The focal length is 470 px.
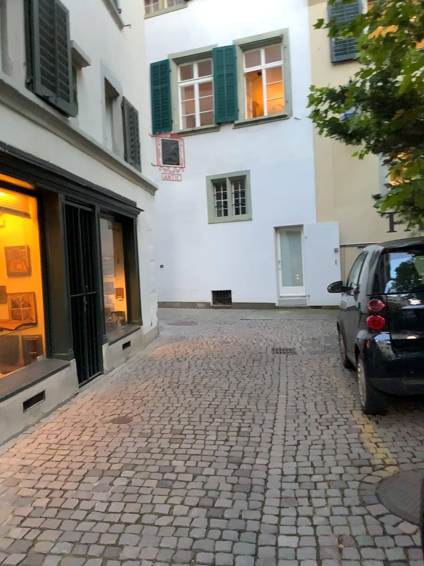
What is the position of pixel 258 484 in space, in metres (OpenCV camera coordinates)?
(0.30, 1.30, 2.96)

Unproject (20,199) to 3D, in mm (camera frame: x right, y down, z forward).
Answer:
(-1822, -741, 4500)

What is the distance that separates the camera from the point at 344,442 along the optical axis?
355 cm

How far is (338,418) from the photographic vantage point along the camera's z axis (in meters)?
4.08

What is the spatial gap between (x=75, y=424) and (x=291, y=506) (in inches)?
83.9

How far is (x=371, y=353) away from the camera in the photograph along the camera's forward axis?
12.9 ft

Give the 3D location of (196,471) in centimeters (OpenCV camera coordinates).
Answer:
(-10, 130, 316)

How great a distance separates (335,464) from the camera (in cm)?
319

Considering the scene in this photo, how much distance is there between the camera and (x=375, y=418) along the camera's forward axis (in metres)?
4.04

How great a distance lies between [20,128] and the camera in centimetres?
422

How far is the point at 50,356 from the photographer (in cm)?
493

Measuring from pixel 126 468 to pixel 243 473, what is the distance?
2.60ft

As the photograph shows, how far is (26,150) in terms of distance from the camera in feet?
13.5

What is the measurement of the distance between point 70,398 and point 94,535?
255 cm

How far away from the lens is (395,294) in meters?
3.92

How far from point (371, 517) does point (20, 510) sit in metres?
1.94
